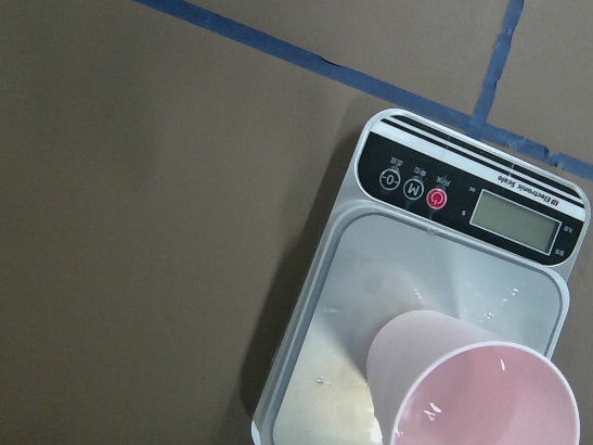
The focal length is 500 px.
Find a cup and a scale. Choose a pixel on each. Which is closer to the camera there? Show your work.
Cup: pixel (453, 412), depth ~ 24.6 cm
Scale: pixel (449, 226), depth ~ 28.5 cm
Depths: 24.6 < 28.5
Closer: cup
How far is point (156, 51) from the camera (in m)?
0.273
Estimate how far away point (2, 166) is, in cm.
26.4
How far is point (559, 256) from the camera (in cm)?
29.8
